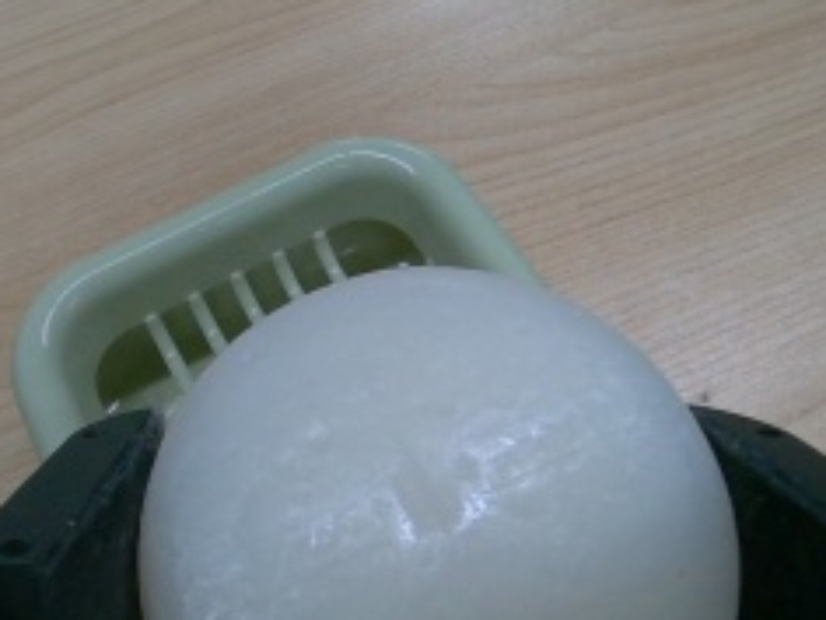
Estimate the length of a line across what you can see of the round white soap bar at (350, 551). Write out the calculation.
Physical span ~ 6.2 cm
Edges: (141, 551), (736, 551)
Span in pixels = 736 - 141 = 595 px
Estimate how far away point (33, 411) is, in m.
0.121
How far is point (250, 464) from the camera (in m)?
0.076
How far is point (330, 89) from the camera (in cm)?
18.3
